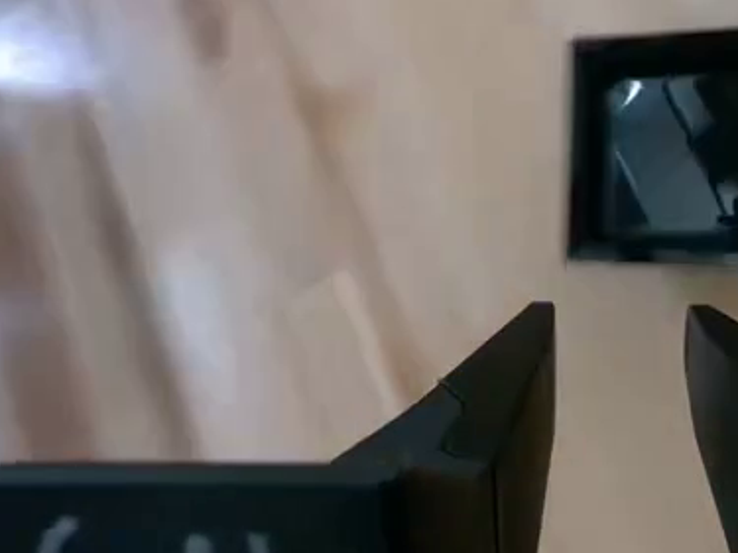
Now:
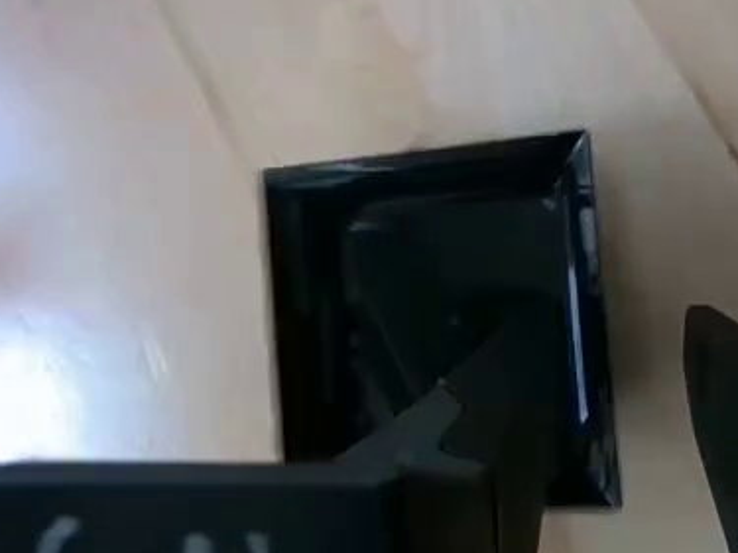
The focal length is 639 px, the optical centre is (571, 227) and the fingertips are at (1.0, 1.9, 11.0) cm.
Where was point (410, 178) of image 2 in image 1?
[670, 51]
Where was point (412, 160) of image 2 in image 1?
[675, 38]
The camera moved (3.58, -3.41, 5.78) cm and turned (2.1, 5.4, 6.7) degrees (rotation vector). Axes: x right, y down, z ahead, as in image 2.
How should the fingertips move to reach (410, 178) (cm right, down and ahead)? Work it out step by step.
In image 1: (670, 51)
Lens distortion: small
Corrected for the turn = (670, 51) rotated by (-2.1, -5.4, -6.7) degrees = (589, 71)
Disparity in x = 589 − 410 = 179 px
Pixels from centre = 589 − 571 = 18 px
Depth = (focal length × move right − pixels from centre × move ahead) / disparity = (639 × 3.58 − 18 × 5.78) / 179 = (2287.62 − 104.04) / 179 = 2183.58 / 179 = 12.2 cm
Right of the camera = (x − centre x) × depth / focal length = (410 − 571) × 12.2 / 639 = -3.1 cm
Down from the camera = (y − centre y) × depth / focal length = (178 − 227) × 12.2 / 639 = -0.9 cm
From the fingertips = (right, down, depth) − fingertips = (-3.1, -0.9, 12.2) − (1.0, 1.9, 11.0) = (-4.1, -2.8, 1.2) cm
Is that point where the fingertips would close? no
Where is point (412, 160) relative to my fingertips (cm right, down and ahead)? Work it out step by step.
In image 1: (675, 38)
Lens distortion: small
Corrected for the turn = (675, 38) rotated by (-2.1, -5.4, -6.7) degrees = (592, 58)
Disparity in x = 592 − 412 = 180 px
Pixels from centre = 592 − 571 = 21 px
Depth = (focal length × move right − pixels from centre × move ahead) / disparity = (639 × 3.58 − 21 × 5.78) / 180 = (2287.62 − 121.38) / 180 = 2166.24 / 180 = 12.0 cm
Right of the camera = (x − centre x) × depth / focal length = (412 − 571) × 12.0 / 639 = -3.0 cm
Down from the camera = (y − centre y) × depth / focal length = (160 − 227) × 12.0 / 639 = -1.3 cm
From the fingertips = (right, down, depth) − fingertips = (-3.0, -1.3, 12.0) − (1.0, 1.9, 11.0) = (-4.0, -3.2, 1.0) cm
Is that point where the fingertips would close? no
